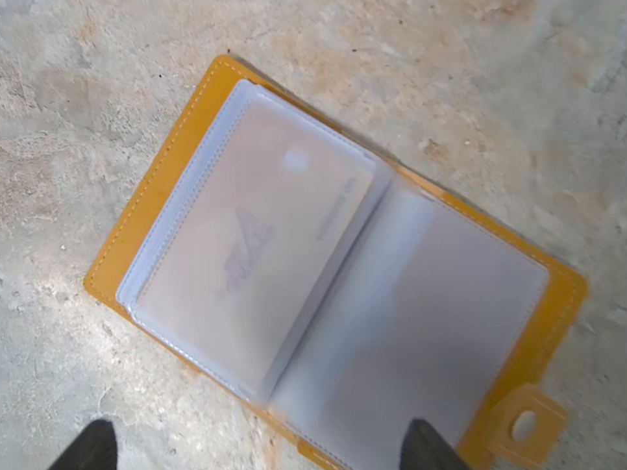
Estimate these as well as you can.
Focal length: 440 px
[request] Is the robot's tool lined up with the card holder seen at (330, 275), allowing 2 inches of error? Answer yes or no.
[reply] Yes.
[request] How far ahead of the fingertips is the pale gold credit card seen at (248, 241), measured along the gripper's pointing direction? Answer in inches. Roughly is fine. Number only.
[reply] 3
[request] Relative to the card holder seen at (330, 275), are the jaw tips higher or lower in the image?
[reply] Lower.
